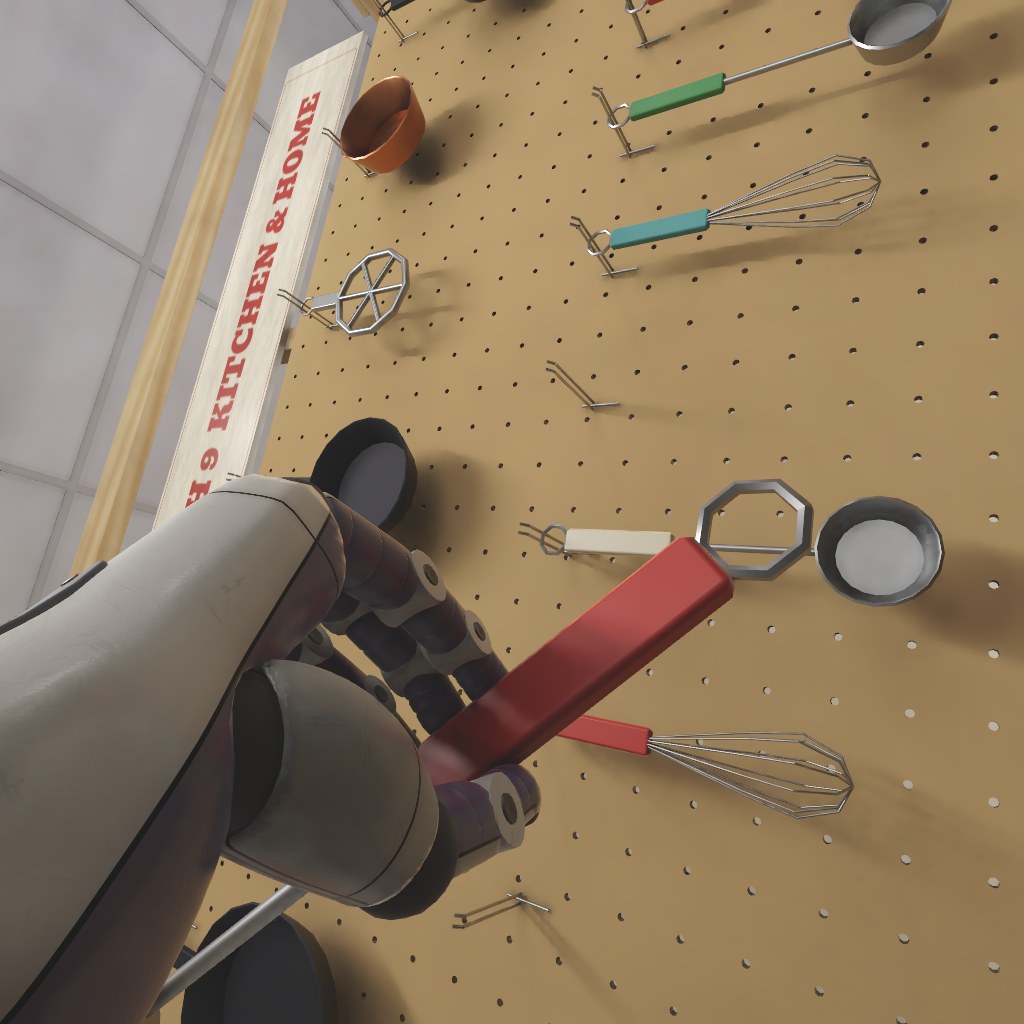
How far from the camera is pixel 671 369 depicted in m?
0.664

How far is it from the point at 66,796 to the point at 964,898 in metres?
0.559

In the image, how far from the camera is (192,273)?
4.627 ft

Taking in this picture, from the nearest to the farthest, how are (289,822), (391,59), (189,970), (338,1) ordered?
(289,822) < (189,970) < (391,59) < (338,1)

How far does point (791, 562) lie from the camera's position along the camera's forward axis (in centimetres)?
16.5

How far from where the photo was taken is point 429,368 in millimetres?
845

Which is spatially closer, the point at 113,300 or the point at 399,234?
the point at 399,234

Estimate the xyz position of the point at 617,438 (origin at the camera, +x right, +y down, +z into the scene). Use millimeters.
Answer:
(108, -75, 674)

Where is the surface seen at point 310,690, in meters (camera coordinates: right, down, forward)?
(-0.030, 0.026, 0.096)

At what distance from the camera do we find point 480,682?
0.188 metres

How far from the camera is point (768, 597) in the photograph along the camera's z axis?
0.556m

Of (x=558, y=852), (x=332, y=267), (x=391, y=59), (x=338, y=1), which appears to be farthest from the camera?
(x=338, y=1)

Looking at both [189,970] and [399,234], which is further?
[399,234]

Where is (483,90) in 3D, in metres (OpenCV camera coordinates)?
(-0.041, -0.609, 0.949)

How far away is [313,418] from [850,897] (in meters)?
0.814

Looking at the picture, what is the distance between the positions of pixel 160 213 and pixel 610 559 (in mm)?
1901

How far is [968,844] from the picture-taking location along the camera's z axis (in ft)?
1.462

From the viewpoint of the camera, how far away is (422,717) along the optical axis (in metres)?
0.193

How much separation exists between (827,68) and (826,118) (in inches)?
2.46

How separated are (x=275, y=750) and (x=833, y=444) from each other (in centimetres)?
57.2

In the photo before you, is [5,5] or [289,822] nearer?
[289,822]

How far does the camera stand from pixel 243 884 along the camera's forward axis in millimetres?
763

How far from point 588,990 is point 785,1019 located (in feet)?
0.506
